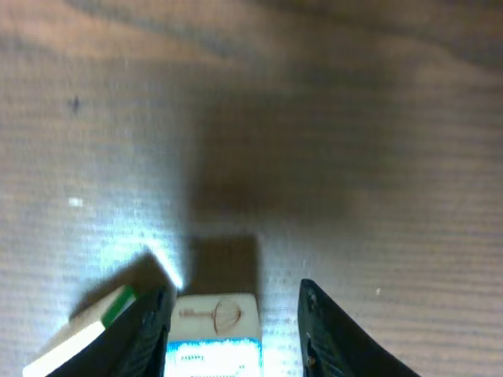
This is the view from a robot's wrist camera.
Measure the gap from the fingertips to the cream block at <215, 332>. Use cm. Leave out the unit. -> 1.1
